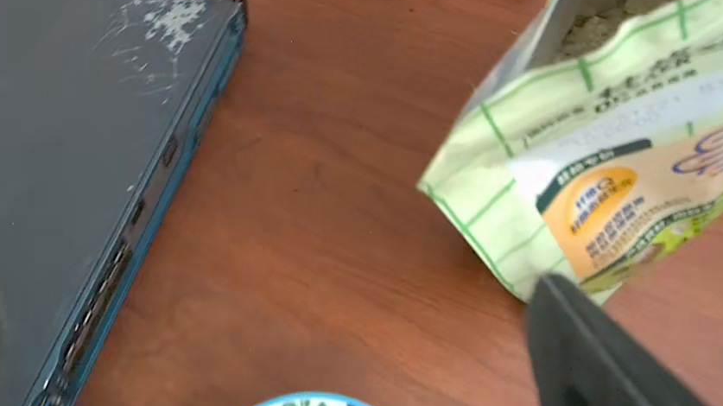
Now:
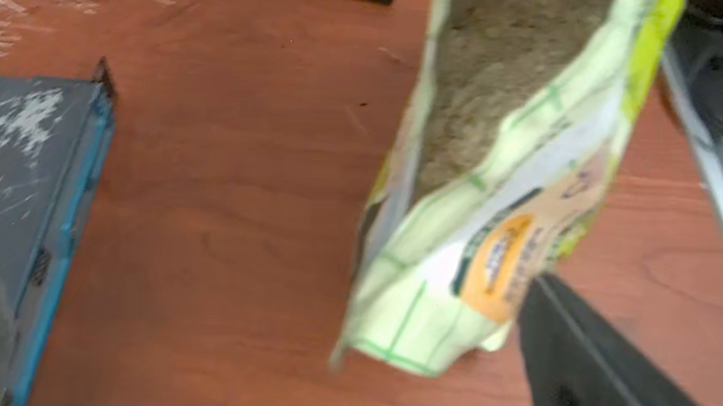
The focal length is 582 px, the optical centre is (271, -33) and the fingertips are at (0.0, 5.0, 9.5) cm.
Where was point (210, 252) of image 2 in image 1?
[320, 181]
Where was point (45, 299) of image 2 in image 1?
[169, 180]
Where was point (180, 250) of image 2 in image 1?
[292, 172]
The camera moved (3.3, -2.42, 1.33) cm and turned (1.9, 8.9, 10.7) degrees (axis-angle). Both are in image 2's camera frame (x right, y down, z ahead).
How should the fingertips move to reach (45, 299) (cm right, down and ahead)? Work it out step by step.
Match in image 1: (169, 180)
Lens distortion: small
Without the rotation = (169, 180) rotated by (-1.9, -8.9, -10.7) degrees = (117, 235)
Disparity in x = 117 − 45 = 72 px
Pixels from centre = 117 − 271 = -154 px
Depth = (focal length × move right − pixels from centre × move ahead) / disparity = (582 × 3.3 − (-154) × 1.33) / 72 = (1920.6 − (-204.82)) / 72 = 2125.42 / 72 = 29.5 cm
Right of the camera ≈ -11.4 cm
Down from the camera ≈ 15.7 cm
From the fingertips = (right, down, depth) − fingertips = (-11.4, 15.7, 29.5) − (0.0, 5.0, 9.5) = (-11.4, 10.7, 20.0) cm
Between the fingers? no
